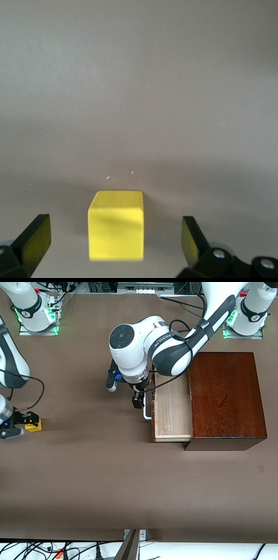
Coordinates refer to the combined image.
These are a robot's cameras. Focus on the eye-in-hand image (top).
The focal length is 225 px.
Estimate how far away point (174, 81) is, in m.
0.233
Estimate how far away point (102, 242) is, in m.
0.203
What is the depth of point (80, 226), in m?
0.253
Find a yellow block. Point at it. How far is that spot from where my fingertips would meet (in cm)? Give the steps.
Where the fingertips would meet: pixel (118, 221), depth ≈ 16.4 cm
Yellow block: pixel (116, 225), depth ≈ 20.0 cm
Forward = object depth - fingertip depth = 20.0 - 16.4 = 3.6 cm
Right of the fingertips ≈ -0.4 cm
Down from the fingertips ≈ 1.7 cm
Distance = √(forward² + right² + down²) = √(3.6² + (-0.4)² + 1.7²) = 4.0 cm
